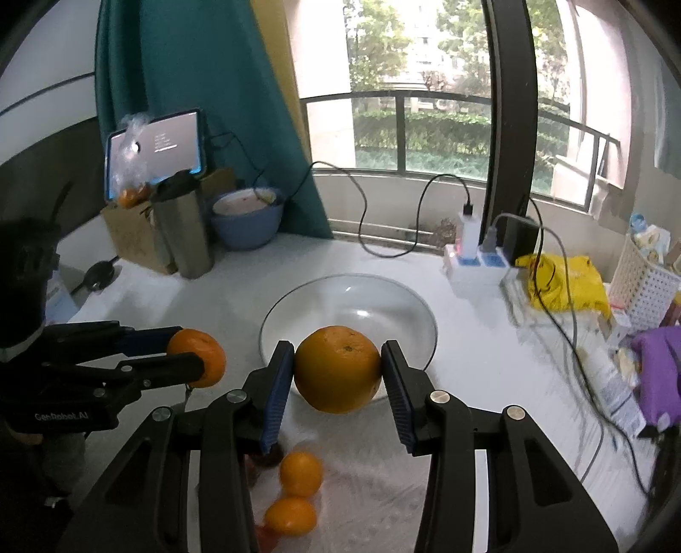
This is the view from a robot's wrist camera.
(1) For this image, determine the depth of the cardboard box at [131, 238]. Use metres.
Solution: 0.393 metres or so.
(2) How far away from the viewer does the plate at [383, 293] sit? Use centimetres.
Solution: Its depth is about 30.5 centimetres.
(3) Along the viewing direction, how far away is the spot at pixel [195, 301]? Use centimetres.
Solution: It's roughly 34.7 centimetres from the lens.
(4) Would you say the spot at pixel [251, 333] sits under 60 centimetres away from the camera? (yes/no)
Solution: Yes.
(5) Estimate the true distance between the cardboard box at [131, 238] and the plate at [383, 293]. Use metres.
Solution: About 0.474 metres.
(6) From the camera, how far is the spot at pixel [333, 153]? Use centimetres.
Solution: 192.4 centimetres or so.
